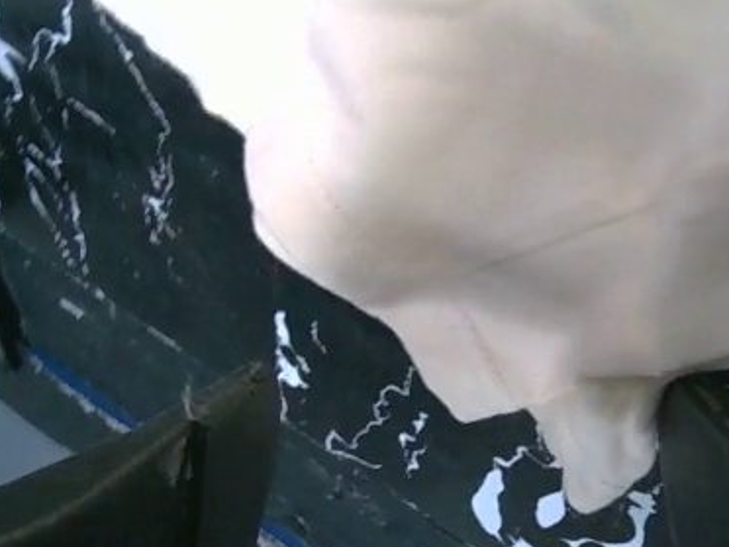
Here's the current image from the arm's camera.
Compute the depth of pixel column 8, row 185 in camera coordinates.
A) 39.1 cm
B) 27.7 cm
B) 27.7 cm
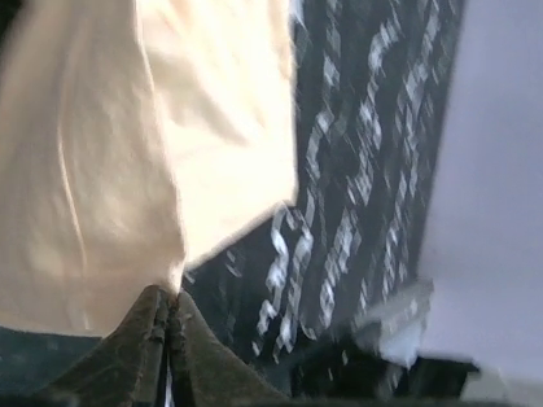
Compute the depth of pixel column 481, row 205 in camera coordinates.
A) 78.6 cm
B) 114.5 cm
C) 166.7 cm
A) 78.6 cm
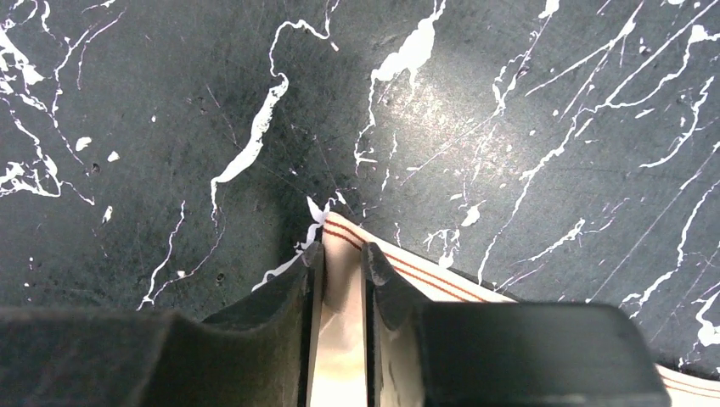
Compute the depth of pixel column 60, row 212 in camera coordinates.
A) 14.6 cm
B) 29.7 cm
A) 14.6 cm
